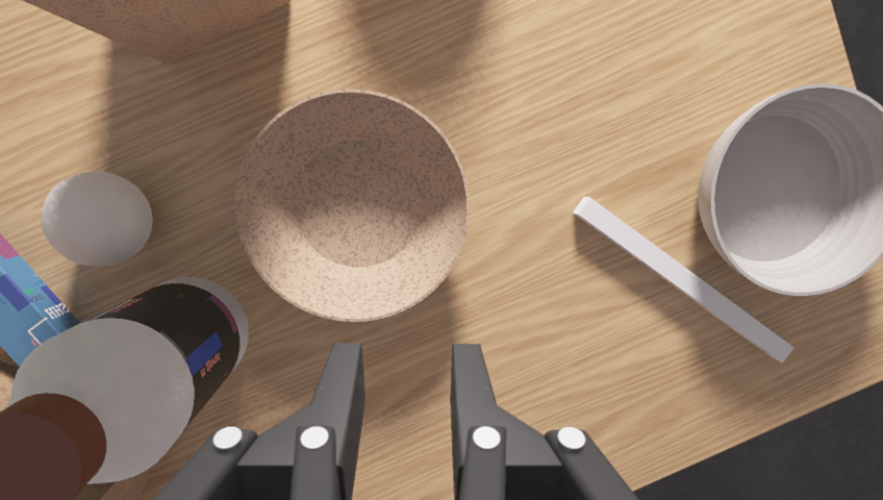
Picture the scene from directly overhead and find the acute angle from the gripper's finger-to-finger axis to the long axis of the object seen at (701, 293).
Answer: 34 degrees.
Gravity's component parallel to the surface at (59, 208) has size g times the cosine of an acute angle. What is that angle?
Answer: 67 degrees.
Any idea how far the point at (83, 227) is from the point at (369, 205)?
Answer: 11.4 cm.
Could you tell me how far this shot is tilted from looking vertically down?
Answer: 10 degrees.
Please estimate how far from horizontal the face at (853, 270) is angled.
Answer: 80 degrees.
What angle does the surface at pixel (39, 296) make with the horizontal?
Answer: 90 degrees.
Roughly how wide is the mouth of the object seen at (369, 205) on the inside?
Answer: 9.5 cm.
